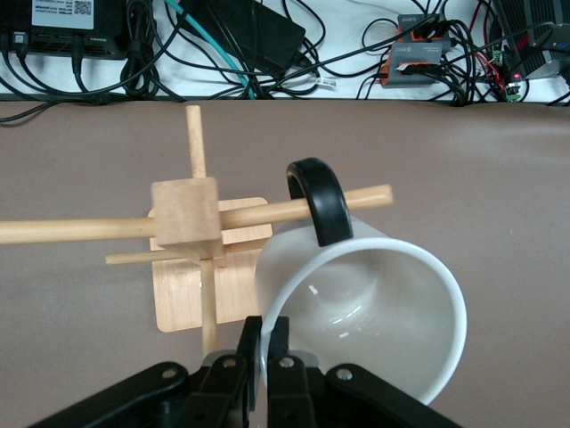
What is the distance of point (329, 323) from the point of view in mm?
219

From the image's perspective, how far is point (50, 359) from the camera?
1.326 ft

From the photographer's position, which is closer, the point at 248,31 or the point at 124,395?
the point at 124,395

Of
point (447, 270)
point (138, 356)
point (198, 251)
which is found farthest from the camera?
point (138, 356)

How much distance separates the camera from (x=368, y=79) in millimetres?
581

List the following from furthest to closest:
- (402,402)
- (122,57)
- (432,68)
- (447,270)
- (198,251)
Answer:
(432,68) → (122,57) → (198,251) → (447,270) → (402,402)

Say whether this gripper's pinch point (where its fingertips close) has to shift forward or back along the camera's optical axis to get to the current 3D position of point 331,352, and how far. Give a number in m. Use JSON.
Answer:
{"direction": "forward", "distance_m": 0.040}

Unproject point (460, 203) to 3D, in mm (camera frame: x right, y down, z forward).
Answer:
(284, -23, 564)

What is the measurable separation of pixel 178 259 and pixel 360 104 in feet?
1.217

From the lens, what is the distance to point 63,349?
40.9 cm

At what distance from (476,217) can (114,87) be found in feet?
1.886

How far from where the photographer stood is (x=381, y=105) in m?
0.570

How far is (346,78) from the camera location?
1.876ft

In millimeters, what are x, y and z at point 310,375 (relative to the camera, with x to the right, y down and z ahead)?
(8, 54, 118)

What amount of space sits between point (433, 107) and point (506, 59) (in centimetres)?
17.9

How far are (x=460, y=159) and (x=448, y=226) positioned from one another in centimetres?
12.2

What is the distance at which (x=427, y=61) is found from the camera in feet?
1.842

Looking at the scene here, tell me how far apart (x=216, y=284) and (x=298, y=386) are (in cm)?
36.6

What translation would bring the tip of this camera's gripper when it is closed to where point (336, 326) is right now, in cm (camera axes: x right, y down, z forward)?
(4.1, 0.6, 5.2)

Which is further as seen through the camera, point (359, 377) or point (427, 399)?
point (427, 399)

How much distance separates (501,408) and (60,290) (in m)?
0.636

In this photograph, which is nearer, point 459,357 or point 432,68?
point 459,357

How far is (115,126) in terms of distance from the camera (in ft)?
1.556

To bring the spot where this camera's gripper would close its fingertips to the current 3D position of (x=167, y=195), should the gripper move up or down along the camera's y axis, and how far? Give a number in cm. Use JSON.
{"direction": "up", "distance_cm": 7.1}

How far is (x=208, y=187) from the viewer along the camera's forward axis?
13.6 cm

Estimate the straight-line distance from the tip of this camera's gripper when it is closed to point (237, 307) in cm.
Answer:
30.0

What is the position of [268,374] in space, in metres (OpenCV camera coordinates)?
(-0.006, 0.051, 0.113)
